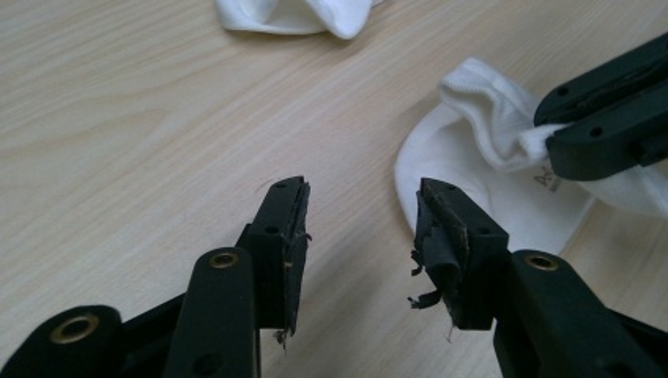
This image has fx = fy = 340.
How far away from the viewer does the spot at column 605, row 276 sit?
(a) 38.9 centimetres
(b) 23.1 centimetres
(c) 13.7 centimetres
c
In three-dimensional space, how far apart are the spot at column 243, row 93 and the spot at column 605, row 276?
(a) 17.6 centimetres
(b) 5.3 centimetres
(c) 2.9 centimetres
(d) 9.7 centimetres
a
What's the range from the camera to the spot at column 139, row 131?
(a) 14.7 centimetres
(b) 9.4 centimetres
a
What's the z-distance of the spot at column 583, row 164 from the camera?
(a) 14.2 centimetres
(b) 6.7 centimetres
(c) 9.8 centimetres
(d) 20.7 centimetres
c
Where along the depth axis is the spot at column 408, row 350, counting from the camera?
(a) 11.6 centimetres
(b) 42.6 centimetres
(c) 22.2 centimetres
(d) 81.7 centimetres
a
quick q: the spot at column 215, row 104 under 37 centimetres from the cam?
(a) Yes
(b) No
a
